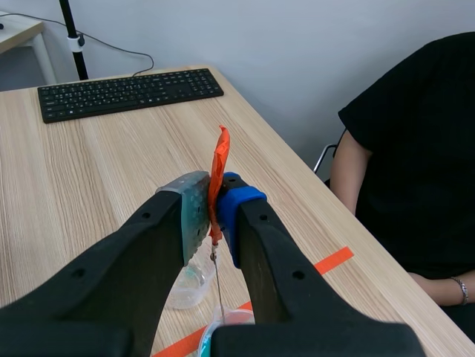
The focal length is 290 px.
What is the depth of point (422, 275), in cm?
64.4
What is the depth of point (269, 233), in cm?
8.1
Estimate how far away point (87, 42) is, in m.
0.89
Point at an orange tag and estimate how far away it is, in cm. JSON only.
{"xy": [211, 193], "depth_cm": 12.3}
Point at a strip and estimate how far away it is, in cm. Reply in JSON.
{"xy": [187, 345], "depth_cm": 37.7}
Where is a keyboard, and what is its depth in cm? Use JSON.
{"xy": [82, 100], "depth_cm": 65.1}
